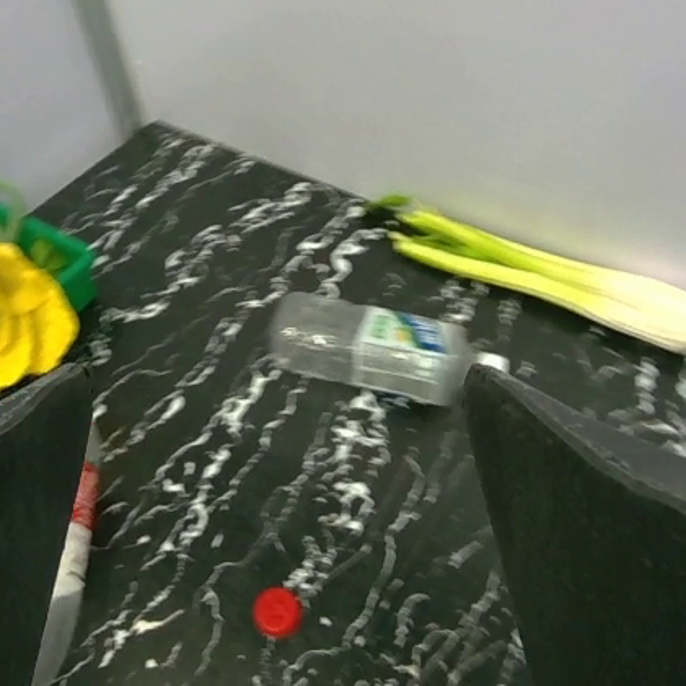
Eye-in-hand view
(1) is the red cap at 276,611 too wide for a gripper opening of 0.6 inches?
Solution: yep
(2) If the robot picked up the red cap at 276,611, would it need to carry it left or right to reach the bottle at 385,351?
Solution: right
